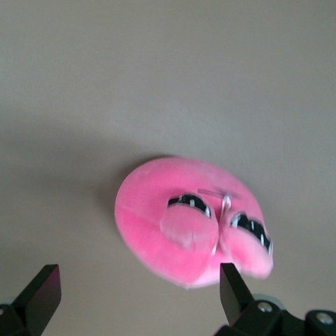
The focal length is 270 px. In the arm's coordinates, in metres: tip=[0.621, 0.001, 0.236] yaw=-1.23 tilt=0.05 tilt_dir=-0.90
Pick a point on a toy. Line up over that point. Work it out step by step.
Toy: pixel (188, 220)
Spot straight below the gripper: (142, 215)
Gap right in the image ~ 0.038 m
Gap up in the image ~ 0.013 m
Image right, in the arm's axes = (cos(yaw), sin(yaw)) = (cos(-1.23), sin(-1.23)) = (0.334, -0.942)
Image up, in the arm's axes = (-sin(yaw), cos(yaw)) = (0.942, 0.334)
Move = gap right * image right + gap up * image up = 0.038 * (0.334, -0.942) + 0.013 * (0.942, 0.334) = (0.025, -0.031) m
Target = tip + move = (0.621, 0.001) + (0.025, -0.031) = (0.646, -0.030) m
Distance to move = sqrt(0.025**2 + (-0.031)**2) = 0.040 m
Lined up before the move (within 0.02 m)? 0.040 >= 0.02, so no
